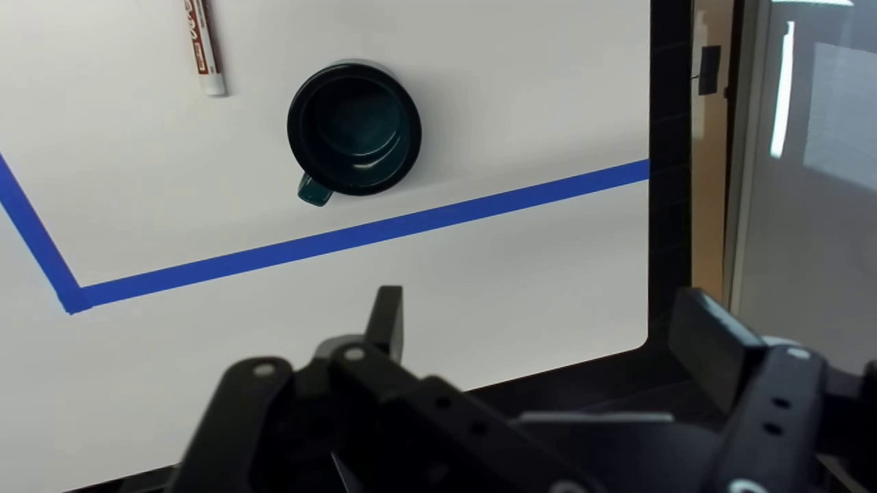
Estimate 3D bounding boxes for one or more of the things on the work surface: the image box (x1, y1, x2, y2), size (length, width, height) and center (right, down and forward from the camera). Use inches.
- dark green mug: [287, 60, 422, 206]; [4.3, 4.0, 3.5]; [-2.8, -4.1, 17.1] in

